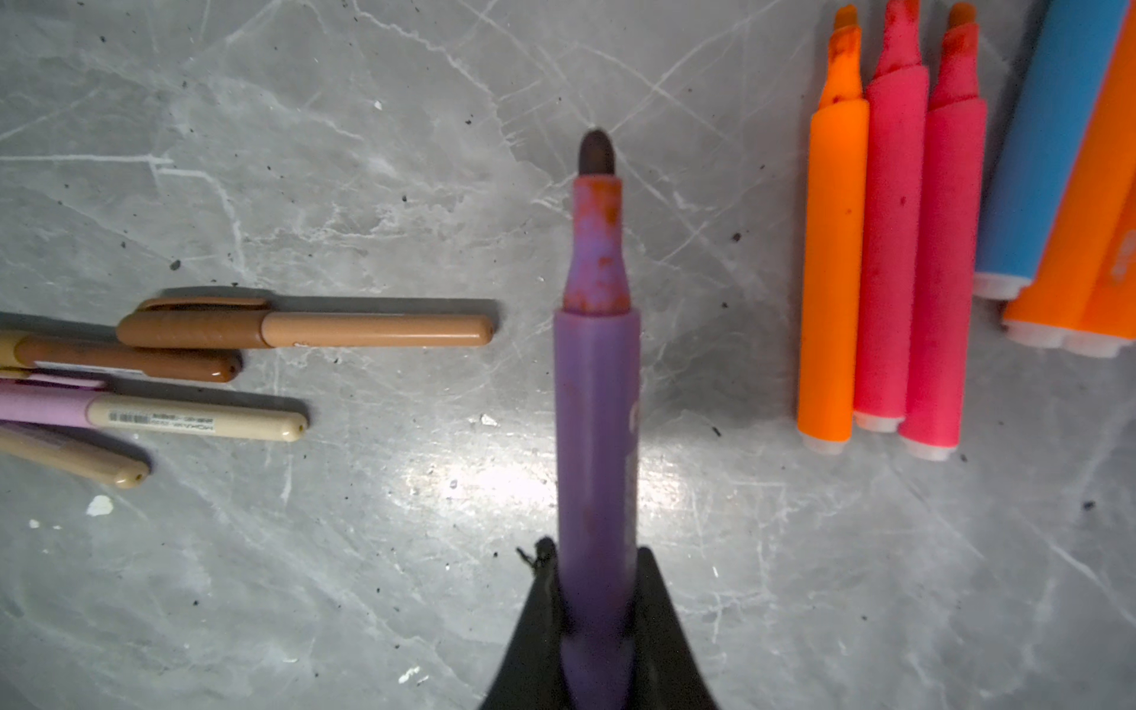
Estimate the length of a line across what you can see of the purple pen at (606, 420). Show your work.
Actual span ≈ 1.3 cm
Edges: (556, 420), (637, 420)
Span in pixels = 637 - 556 = 81 px
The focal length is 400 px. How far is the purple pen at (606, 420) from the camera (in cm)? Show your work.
Distance = focal length · actual span / span in pixels = 400 · 1.3 / 81 = 6.4 cm
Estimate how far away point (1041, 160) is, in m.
0.107
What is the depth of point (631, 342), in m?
0.064
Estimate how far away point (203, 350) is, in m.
0.149
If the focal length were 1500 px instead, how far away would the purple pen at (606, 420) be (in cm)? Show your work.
Distance = focal length · actual span / span in pixels = 1500 · 1.3 / 81 = 24.1 cm
